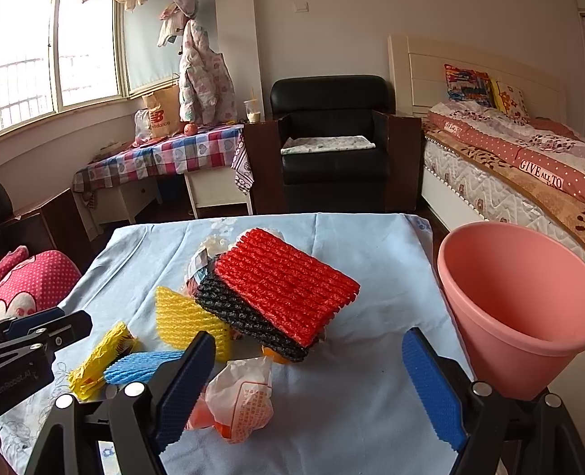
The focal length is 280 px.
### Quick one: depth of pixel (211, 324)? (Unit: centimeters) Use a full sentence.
From the viewpoint of this photo, pixel (211, 324) is 21.4 centimetres away.

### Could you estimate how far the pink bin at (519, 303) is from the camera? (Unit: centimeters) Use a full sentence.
The pink bin at (519, 303) sits 30.2 centimetres from the camera.

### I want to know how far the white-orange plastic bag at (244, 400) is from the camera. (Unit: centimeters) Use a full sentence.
The range from the camera to the white-orange plastic bag at (244, 400) is 15.0 centimetres.

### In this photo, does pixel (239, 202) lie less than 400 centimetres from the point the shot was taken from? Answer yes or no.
Yes.

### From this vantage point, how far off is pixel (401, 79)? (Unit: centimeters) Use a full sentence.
Looking through the camera, pixel (401, 79) is about 161.2 centimetres away.

